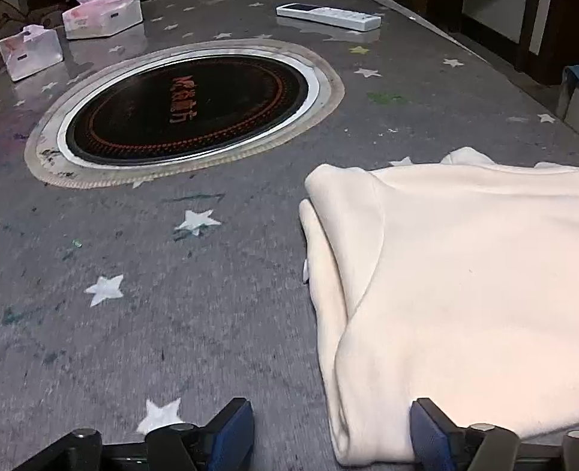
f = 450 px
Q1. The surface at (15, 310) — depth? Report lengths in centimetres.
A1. 22.2 cm.

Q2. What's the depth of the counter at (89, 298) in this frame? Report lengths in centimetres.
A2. 22.5 cm.

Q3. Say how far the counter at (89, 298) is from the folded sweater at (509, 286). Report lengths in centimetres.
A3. 21.4 cm.

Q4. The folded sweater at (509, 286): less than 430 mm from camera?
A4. Yes.

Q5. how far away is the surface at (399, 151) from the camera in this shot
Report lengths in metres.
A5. 0.315 m.

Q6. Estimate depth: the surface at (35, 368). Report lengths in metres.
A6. 0.193 m.

